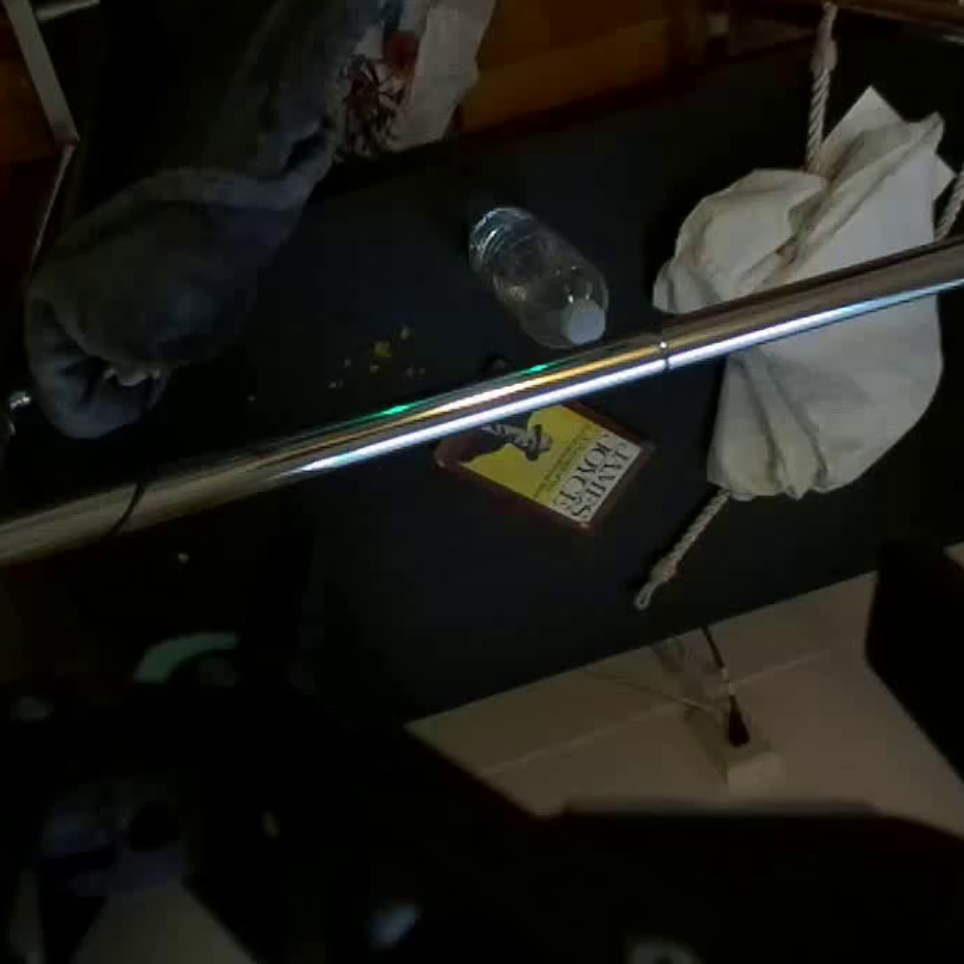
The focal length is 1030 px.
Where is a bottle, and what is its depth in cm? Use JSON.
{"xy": [538, 273], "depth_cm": 72.7}
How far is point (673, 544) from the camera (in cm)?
100.6
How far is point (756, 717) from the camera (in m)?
1.449
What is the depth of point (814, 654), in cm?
150.8
